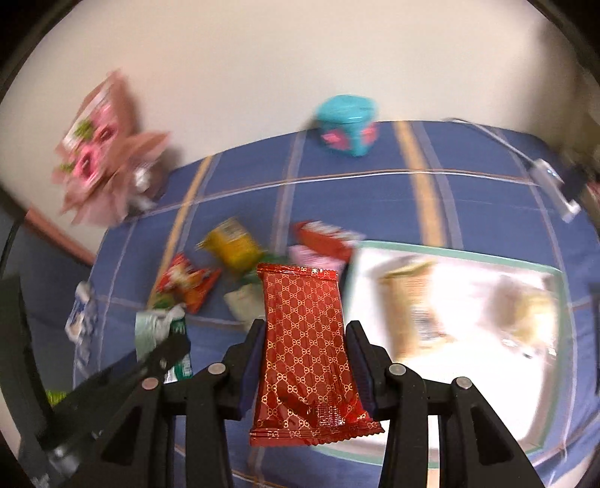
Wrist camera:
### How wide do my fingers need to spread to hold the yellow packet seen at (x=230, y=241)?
Around 5.2 cm across.

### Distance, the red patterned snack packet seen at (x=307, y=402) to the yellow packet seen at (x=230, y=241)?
My estimate is 24.2 cm.

